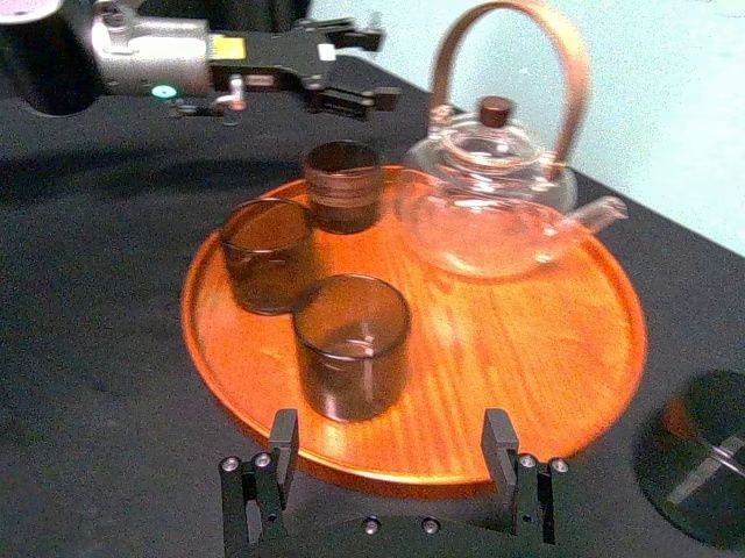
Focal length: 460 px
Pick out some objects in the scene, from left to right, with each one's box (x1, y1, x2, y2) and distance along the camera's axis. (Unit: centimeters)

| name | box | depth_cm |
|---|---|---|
| round wooden tray | [182, 212, 646, 498] | 31.4 |
| brown glass cup | [220, 198, 315, 315] | 35.6 |
| brown glass cup | [292, 274, 411, 421] | 30.9 |
| brown glass cup | [304, 141, 384, 234] | 37.3 |
| glass teapot | [396, 0, 625, 278] | 33.3 |

